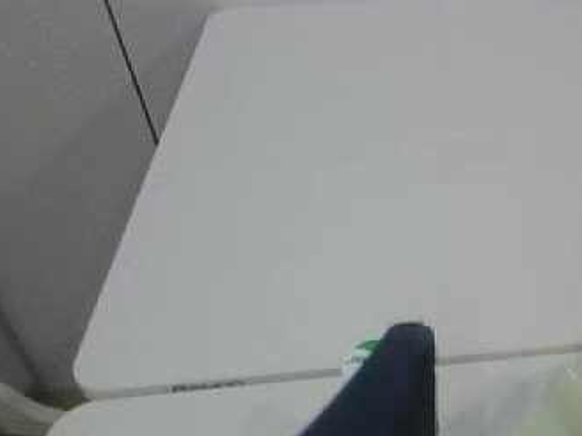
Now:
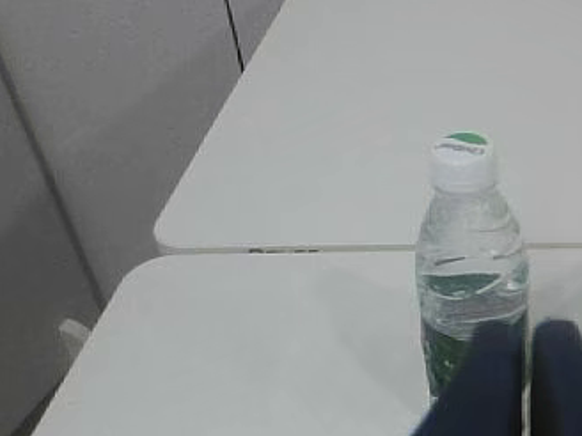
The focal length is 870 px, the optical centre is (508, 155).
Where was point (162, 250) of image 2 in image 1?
[86, 395]
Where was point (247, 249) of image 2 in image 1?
[170, 386]
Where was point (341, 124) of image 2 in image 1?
[256, 225]
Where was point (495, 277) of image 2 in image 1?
out of view
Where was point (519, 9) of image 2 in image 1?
[426, 69]
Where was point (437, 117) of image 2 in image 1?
[352, 210]
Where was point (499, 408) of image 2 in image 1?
on the gripper
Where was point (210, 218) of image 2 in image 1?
[129, 353]
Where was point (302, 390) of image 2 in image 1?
out of view
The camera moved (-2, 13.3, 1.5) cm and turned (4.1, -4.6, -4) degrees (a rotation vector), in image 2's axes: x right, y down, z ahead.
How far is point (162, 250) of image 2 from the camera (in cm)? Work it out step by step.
Match in image 1: (86, 395)
Lens distortion: small
Corrected for the turn = (86, 395) rotated by (-4.1, 4.6, 4) degrees = (144, 426)
Shift in y = 426 - 250 = 176 px
Pixels from centre = 426 - 155 = 271 px
Depth = (focal length · move down - pixels from centre · move ahead) / shift = (870 · 13.3 - 271 · 1.5) / 176 = (11571 - 406.5) / 176 = 11164.5 / 176 = 63.4 cm
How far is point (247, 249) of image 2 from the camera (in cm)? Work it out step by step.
Match in image 1: (170, 386)
Lens distortion: small
Corrected for the turn = (170, 386) rotated by (-4.1, 4.6, 4) degrees = (225, 425)
Shift in y = 425 - 249 = 176 px
Pixels from centre = 425 - 155 = 270 px
Depth = (focal length · move down - pixels from centre · move ahead) / shift = (870 · 13.3 - 270 · 1.5) / 176 = (11571 - 405) / 176 = 11166 / 176 = 63.4 cm
